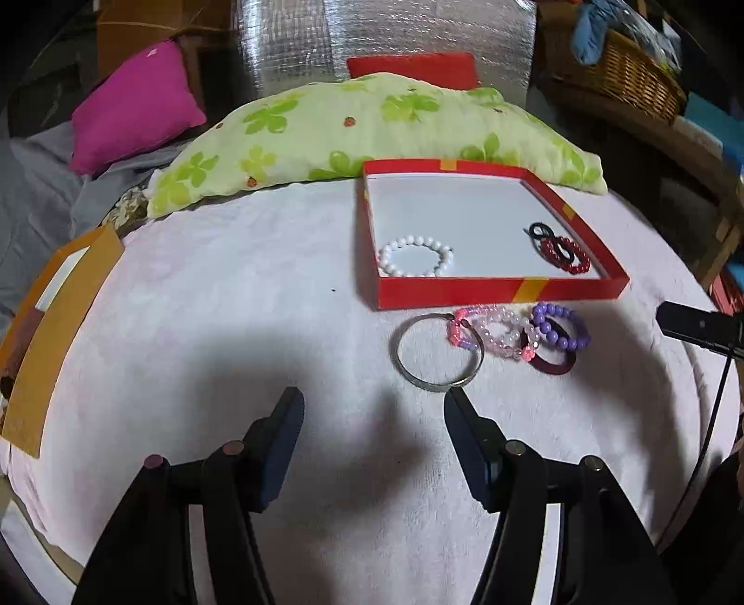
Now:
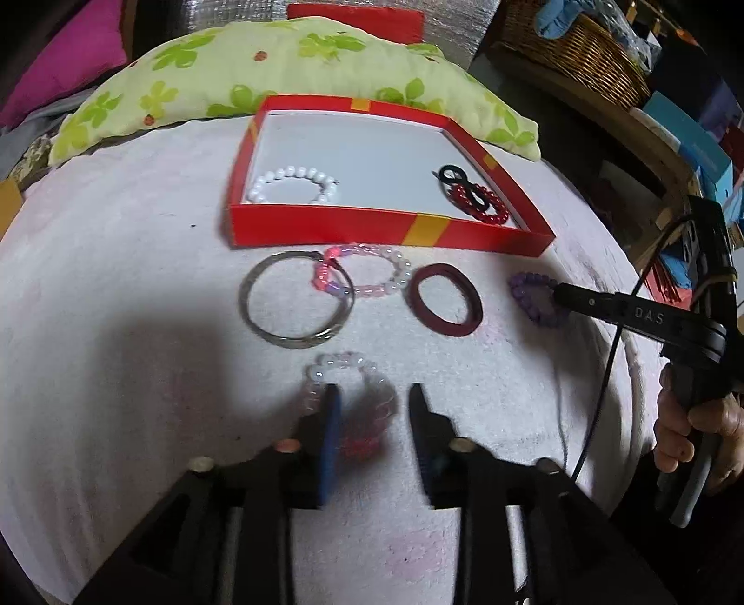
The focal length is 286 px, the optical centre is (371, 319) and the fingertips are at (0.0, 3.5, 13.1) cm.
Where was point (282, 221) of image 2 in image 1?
[419, 290]
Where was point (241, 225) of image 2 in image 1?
[385, 293]
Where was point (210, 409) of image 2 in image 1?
[382, 442]
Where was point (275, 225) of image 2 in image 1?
[413, 293]
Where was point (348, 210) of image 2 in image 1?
[471, 280]
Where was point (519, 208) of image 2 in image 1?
[597, 254]
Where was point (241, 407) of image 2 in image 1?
[403, 438]
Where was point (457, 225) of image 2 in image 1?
[553, 282]
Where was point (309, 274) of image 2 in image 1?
[444, 332]
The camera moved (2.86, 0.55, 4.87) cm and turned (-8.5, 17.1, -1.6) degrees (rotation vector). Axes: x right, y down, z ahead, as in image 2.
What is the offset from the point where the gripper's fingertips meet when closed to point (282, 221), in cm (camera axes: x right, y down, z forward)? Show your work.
In image 1: (419, 290)
Lens distortion: too large to triangulate
Depth ≈ 15.7 cm
Right of the camera ≈ -5.3 cm
Down from the camera ≈ -5.9 cm
From the fingertips = (right, down, depth) − fingertips = (-5.3, -5.9, 15.7) − (0.0, 3.5, 13.1) = (-5.3, -9.4, 2.6) cm
Between the fingers? no
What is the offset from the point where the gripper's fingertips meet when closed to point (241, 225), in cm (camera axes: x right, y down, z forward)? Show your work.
In image 1: (385, 293)
Lens distortion: too large to triangulate
Depth ≈ 15.1 cm
Right of the camera ≈ -7.8 cm
Down from the camera ≈ -5.6 cm
From the fingertips = (right, down, depth) − fingertips = (-7.8, -5.6, 15.1) − (0.0, 3.5, 13.1) = (-7.8, -9.1, 2.0) cm
Between the fingers? no
